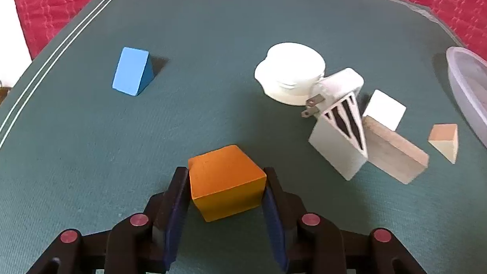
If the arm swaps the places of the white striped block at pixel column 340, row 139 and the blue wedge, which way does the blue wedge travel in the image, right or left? Right
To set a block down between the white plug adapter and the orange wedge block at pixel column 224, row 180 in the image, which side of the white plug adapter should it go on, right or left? Left
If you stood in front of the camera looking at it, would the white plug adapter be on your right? No
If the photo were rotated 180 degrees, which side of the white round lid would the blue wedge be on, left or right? Right
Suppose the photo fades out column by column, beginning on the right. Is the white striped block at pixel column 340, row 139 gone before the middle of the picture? Yes
